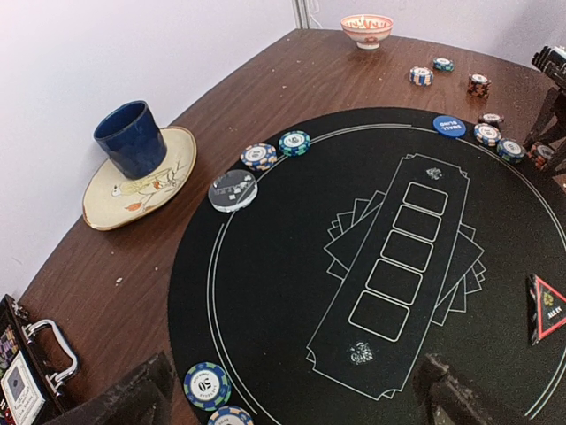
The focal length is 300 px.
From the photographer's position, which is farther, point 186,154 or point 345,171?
point 186,154

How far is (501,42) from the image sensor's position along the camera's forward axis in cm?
47.1

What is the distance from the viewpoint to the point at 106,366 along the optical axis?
24.7 cm

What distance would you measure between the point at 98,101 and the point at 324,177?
366mm

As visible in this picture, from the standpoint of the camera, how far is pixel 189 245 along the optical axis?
1.047 ft

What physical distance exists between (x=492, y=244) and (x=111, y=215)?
1.517 feet

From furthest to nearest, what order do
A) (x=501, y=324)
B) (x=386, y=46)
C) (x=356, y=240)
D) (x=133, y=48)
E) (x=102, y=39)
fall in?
1. (x=386, y=46)
2. (x=133, y=48)
3. (x=102, y=39)
4. (x=356, y=240)
5. (x=501, y=324)

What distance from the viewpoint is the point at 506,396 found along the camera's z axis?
17.0cm

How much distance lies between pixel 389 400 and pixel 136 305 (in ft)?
0.870

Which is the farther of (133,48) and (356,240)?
(133,48)

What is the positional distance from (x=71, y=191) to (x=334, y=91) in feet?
1.506

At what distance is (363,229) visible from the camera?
0.960 feet

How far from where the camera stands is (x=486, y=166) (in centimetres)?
31.1

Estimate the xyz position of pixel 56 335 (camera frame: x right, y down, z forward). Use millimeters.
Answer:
(-285, 137, 266)

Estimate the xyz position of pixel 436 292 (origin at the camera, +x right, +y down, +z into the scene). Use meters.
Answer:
(0.129, 0.063, 0.239)

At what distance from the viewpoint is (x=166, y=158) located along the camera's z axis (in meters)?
0.413

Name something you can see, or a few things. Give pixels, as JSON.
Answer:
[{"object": "clear-white disc", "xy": [233, 189]}]

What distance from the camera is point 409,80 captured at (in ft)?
1.500
